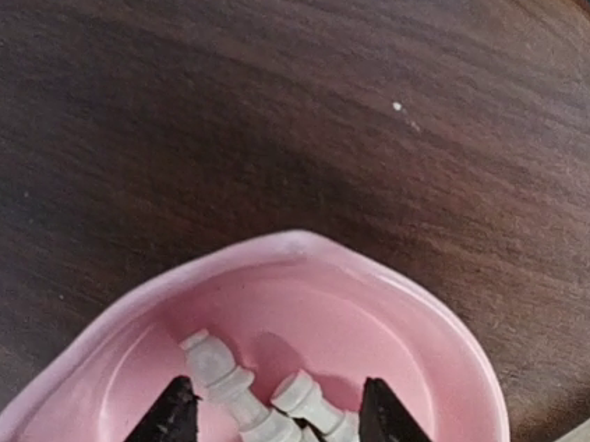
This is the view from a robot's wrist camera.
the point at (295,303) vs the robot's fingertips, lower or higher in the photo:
Higher.
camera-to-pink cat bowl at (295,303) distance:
13.3 cm.
